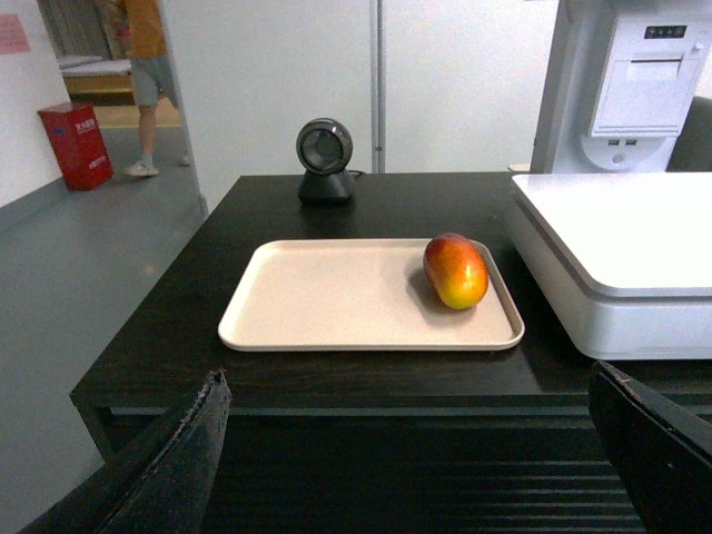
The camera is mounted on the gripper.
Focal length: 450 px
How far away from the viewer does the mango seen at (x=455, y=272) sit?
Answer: 0.457 m.
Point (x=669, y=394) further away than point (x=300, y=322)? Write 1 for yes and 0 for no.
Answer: 0
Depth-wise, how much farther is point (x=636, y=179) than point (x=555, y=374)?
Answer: 0.171 m.
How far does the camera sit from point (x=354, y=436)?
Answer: 0.400 m.
